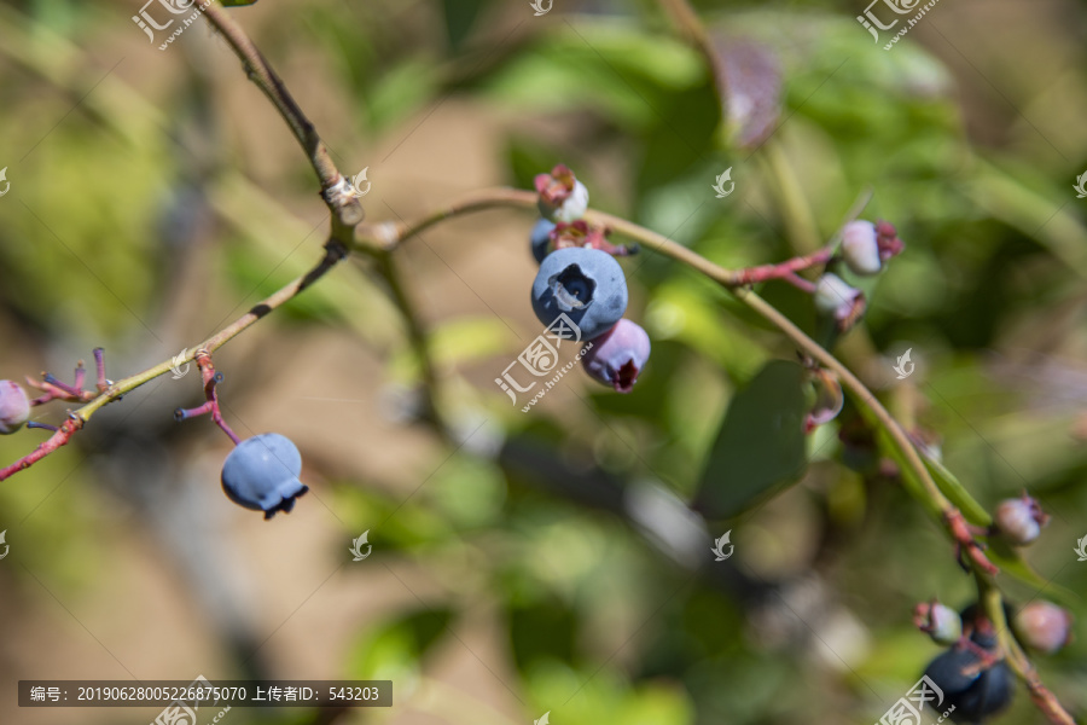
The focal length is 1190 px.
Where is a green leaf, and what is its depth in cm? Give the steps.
Location: (757, 442)
Opposite edges: (719, 517), (797, 365)
Size in the image = sqrt((797 - 719)**2 + (517 - 365)**2) = 171 px
Actual size ~ 2.7 cm
Distance from the camera = focal length * actual size / size in the image = 1190 * 2.7 / 171 = 18.8 cm
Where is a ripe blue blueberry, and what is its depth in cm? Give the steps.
Location: (580, 290)
Opposite edges: (536, 276), (626, 303)
Size in the image = sqrt((626 - 536)**2 + (303 - 276)**2) = 94 px
Actual size ~ 1.3 cm
Distance from the camera = focal length * actual size / size in the image = 1190 * 1.3 / 94 = 16.5 cm
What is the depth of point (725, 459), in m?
0.190
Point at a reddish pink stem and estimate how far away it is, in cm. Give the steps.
Location: (783, 267)
Opposite edges: (736, 282), (833, 254)
Size in the image = sqrt((833 - 736)**2 + (282 - 254)**2) = 101 px
Actual size ~ 1.5 cm
Distance from the camera = focal length * actual size / size in the image = 1190 * 1.5 / 101 = 17.7 cm
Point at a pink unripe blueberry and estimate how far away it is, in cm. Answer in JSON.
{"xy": [617, 355], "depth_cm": 16.8}
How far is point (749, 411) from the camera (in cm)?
18.8
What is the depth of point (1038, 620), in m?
0.182
